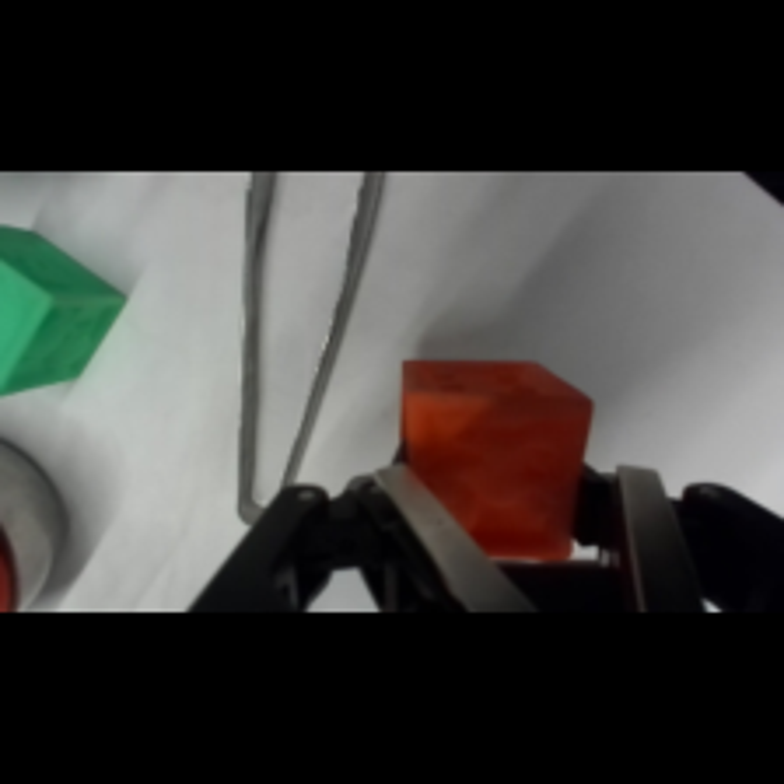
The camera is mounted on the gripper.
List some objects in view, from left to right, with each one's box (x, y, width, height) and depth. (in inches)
green cube: [0, 228, 126, 168]; 7.2 in
round metal container: [0, 441, 66, 171]; 8.7 in

